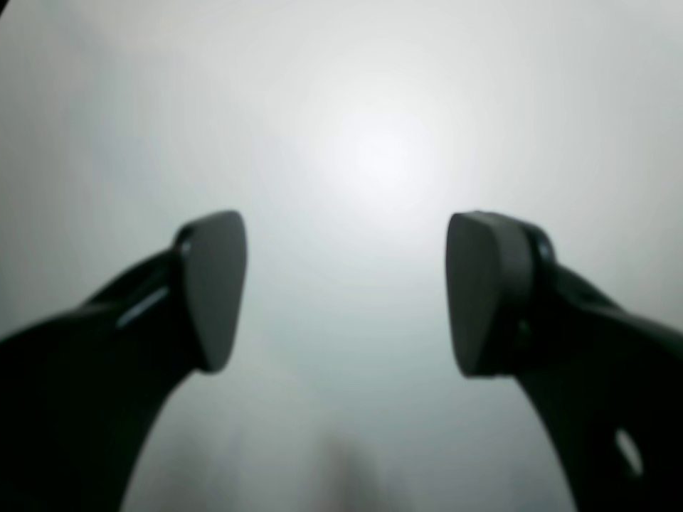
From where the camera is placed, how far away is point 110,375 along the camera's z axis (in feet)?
0.203

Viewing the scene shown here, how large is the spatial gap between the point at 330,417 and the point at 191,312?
0.556 ft

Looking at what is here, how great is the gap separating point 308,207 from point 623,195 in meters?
0.206

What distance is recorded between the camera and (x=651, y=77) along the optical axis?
0.874 feet

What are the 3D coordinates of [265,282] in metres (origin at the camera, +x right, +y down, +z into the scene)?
(-0.047, 0.017, 0.244)

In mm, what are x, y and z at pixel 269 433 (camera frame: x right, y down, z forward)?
(-41, 103, 223)

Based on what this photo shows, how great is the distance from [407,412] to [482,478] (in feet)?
0.174

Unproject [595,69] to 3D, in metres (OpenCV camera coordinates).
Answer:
(0.180, -0.132, 0.268)

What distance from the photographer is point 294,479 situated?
216mm

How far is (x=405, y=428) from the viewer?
220mm

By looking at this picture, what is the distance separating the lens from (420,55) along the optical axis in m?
0.275

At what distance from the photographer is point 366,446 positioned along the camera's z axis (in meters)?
0.219

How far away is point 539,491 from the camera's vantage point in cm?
20.8

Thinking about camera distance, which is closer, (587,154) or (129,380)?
(129,380)

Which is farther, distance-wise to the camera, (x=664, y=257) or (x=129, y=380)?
(x=664, y=257)

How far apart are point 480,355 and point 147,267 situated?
2.76 inches

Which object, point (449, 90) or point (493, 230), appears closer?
point (493, 230)

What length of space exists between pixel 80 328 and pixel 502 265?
72 millimetres

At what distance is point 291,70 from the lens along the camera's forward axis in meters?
0.276

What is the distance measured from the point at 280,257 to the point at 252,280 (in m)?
0.023

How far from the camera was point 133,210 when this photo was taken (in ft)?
0.838
